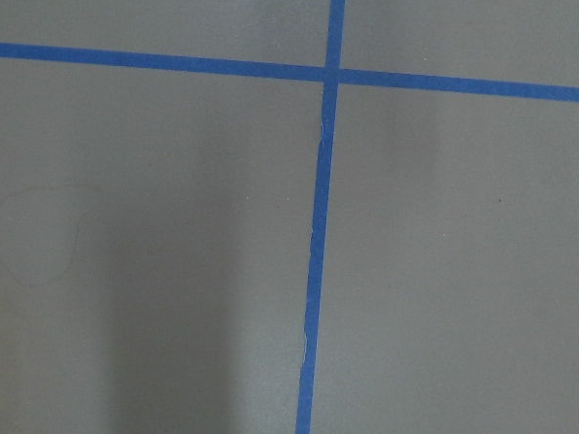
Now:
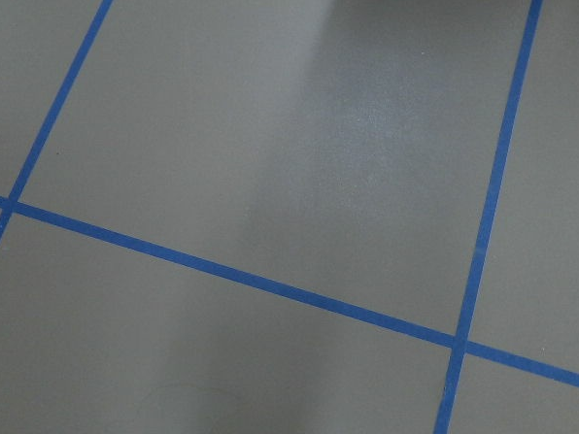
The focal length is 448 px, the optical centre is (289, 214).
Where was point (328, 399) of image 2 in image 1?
[197, 167]
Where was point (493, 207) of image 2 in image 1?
out of view
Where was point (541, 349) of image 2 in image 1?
[423, 60]
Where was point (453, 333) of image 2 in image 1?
[322, 64]
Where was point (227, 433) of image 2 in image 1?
[95, 227]
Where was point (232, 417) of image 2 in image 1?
[96, 210]
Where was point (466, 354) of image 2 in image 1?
[340, 85]
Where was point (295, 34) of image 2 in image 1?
out of view
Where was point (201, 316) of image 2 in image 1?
[31, 110]
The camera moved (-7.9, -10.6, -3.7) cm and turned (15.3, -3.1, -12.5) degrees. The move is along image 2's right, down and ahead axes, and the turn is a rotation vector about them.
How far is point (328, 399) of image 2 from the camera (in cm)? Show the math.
Same point in image 1: (197, 167)
Lens distortion: small
Without the rotation = (197, 167) rotated by (-15.3, 3.1, 12.5) degrees = (221, 270)
Shift in y = 270 − 399 = -129 px
Pixels from centre = 270 − 214 = 56 px
Depth = (focal length × move down − pixels from centre × move ahead) / shift = (448 × (-10.6) − 56 × (-3.7)) / (-129) = (-4748.8 − (-207.2)) / (-129) = -4541.6 / (-129) = 35.2 cm
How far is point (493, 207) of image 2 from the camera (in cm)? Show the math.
Same point in image 1: out of view, so can't triangulate
Depth by eye ≈ 38.3 cm
